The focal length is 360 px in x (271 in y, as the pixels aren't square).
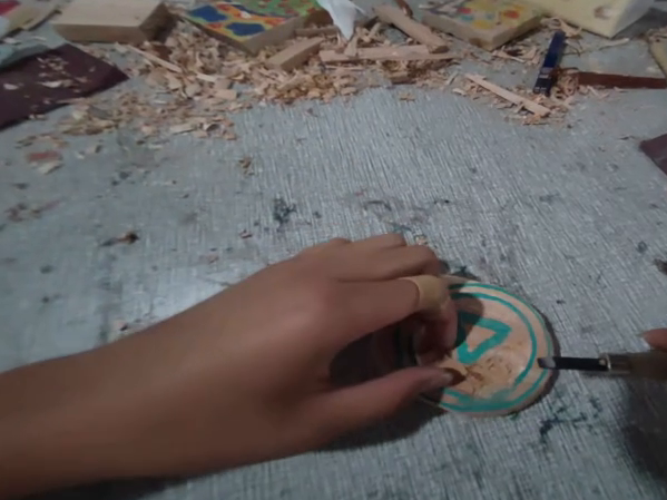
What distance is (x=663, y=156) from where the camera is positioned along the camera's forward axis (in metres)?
0.204

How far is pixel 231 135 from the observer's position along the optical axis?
29.5cm

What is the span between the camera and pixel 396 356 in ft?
0.581

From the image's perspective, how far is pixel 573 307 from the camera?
0.583ft

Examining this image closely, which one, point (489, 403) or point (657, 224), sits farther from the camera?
point (657, 224)

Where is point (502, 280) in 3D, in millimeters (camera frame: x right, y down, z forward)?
(97, 25, 195)

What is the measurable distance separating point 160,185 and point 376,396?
0.229 m

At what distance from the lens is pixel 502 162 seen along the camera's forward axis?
23.6 cm

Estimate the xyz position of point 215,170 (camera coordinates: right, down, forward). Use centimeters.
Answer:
(-7.5, -7.3, 28.1)

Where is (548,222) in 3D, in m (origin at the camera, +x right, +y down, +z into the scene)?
(0.137, -0.023, 0.205)

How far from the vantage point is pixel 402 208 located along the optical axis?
0.770 ft

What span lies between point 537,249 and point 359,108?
0.204m

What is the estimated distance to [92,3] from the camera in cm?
37.1

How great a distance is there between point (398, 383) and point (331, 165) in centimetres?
19.1

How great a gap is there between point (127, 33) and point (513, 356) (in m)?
0.447

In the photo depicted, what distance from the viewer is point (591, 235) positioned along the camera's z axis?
0.195 meters

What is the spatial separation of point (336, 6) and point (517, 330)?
1.262 ft

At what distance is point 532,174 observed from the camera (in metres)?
0.225

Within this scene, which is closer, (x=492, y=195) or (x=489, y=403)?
(x=489, y=403)

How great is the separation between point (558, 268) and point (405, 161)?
0.475ft
